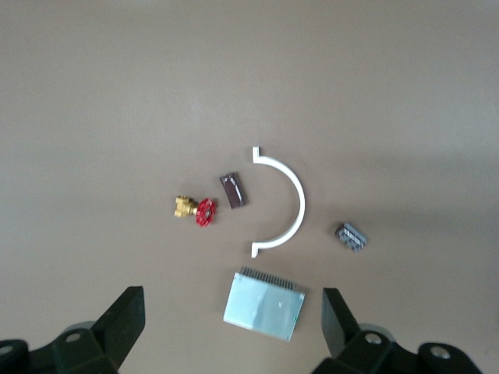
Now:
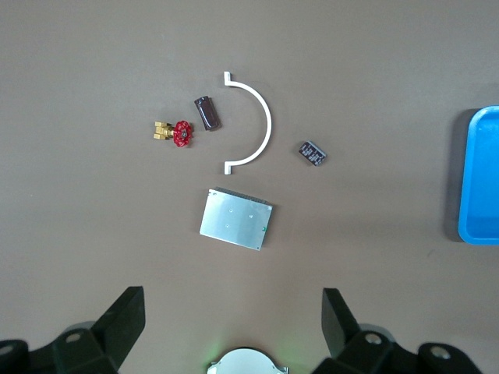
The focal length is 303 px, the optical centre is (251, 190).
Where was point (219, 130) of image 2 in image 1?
[246, 207]
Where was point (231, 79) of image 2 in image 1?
[261, 155]
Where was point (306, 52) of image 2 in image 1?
[345, 126]
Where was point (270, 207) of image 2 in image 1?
[302, 296]
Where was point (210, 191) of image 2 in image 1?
[236, 275]
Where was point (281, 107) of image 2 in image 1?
[316, 185]
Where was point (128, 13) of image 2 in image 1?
[148, 82]
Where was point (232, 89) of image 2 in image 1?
[261, 166]
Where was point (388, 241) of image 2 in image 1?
[437, 334]
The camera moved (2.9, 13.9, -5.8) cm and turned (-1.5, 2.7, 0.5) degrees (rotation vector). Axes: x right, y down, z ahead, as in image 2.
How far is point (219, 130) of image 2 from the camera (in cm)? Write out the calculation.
Match in image 1: (246, 207)
Lens distortion: small
Corrected for the turn = (246, 207) rotated by (1.5, -2.7, -0.5) degrees = (232, 199)
Shift in y = 199 − 130 = 69 px
Pixels from centre = 199 − 190 = 9 px
Depth = (focal length × move down − pixels from centre × move ahead) / shift = (303 × 13.9 − 9 × (-5.8)) / 69 = (4211.7 − (-52.2)) / 69 = 4263.9 / 69 = 61.8 cm
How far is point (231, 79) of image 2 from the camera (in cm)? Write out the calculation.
Match in image 1: (261, 155)
Lens distortion: small
Corrected for the turn = (261, 155) rotated by (1.5, -2.7, -0.5) degrees = (246, 147)
Shift in y = 147 − 79 = 68 px
Pixels from centre = 147 − 190 = -43 px
Depth = (focal length × move down − pixels from centre × move ahead) / shift = (303 × 13.9 − (-43) × (-5.8)) / 68 = (4211.7 − 249.4) / 68 = 3962.3 / 68 = 58.3 cm
